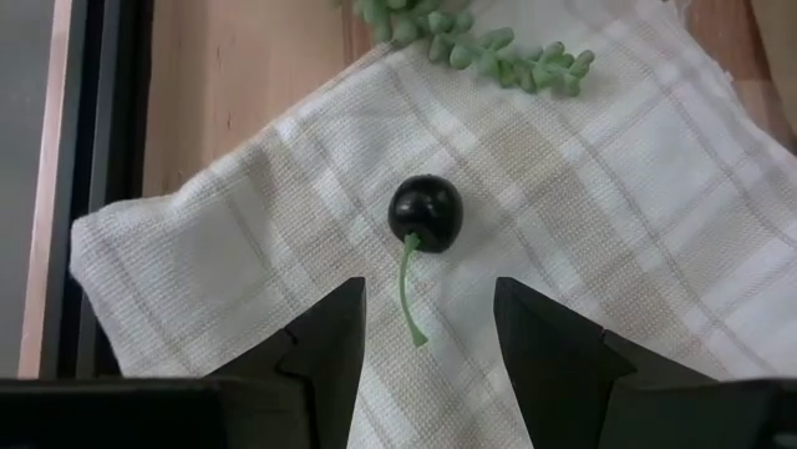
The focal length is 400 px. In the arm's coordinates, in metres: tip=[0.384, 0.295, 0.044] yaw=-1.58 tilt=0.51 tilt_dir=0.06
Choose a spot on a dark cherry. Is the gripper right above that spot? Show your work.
Dark cherry: pixel (425, 208)
Going straight down, the gripper lands at: (434, 297)
Error right in the picture ≈ -0.002 m
Error up in the picture ≈ 0.028 m
Picture right, in the arm's axes = (cos(yaw), sin(yaw)) = (cos(-1.58), sin(-1.58)) = (-0.009, -1.000)
Picture up, in the arm's axes = (-sin(yaw), cos(yaw)) = (1.000, -0.009)
Move = error right * picture right + error up * picture up = -0.002 * (-0.009, -1.000) + 0.028 * (1.000, -0.009) = (0.028, 0.002) m
Target = tip + move = (0.384, 0.295) + (0.028, 0.002) = (0.412, 0.297) m
Distance to move = sqrt(0.028^2 + 0.002^2) = 0.028 m
Lined up (within 0.02 m)? 0.028 >= 0.02, so no
